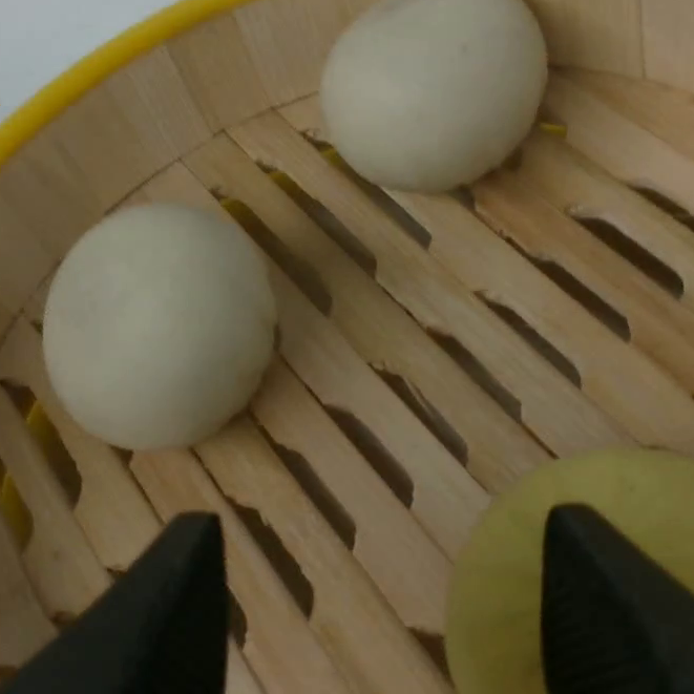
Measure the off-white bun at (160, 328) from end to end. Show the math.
Physical span ≈ 5.2 cm
Edges: (160, 205), (160, 447)
Apparent span = 447 − 205 = 242 px
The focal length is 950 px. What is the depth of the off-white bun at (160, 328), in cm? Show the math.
Depth = focal length × physical span ÷ apparent span = 950 × 5.2 ÷ 242 = 20.4 cm
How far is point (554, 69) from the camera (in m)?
0.24
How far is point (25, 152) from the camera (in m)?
0.23
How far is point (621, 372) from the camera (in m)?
0.20
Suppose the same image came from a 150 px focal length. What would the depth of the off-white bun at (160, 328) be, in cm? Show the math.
Depth = focal length × physical span ÷ apparent span = 150 × 5.2 ÷ 242 = 3.2 cm
